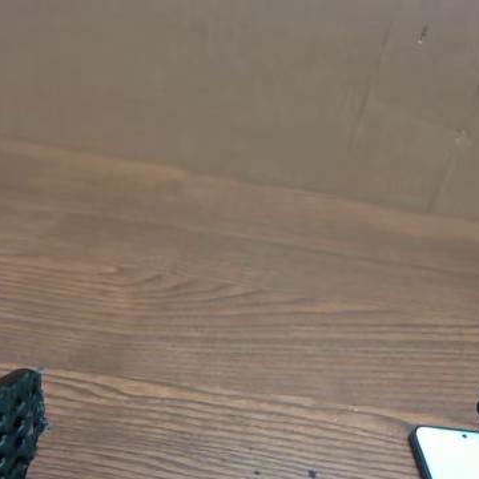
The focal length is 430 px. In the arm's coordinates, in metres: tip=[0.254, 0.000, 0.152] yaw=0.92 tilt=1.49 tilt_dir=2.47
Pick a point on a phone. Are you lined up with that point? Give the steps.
Phone: at (454, 451)
Going straight down, the gripper lands: below the image
Error right in the image ≈ 0.171 m
Error up in the image ≈ 0.109 m
Image right, in the arm's axes = (cos(yaw), sin(yaw)) = (cos(0.92), sin(0.92)) = (0.606, 0.796)
Image up, in the arm's axes = (-sin(yaw), cos(yaw)) = (-0.796, 0.606)
Move = error right × image right + error up × image up = 0.171 × (0.606, 0.796) + 0.109 × (-0.796, 0.606) = (0.017, 0.202) m
Goal = tip + move = (0.254, 0.000) + (0.017, 0.202) = (0.271, 0.202) m
Distance to move = √(0.017² + 0.202²) = 0.203 m
Lined up (within 0.02 m)? 0.203 ≥ 0.02, so no
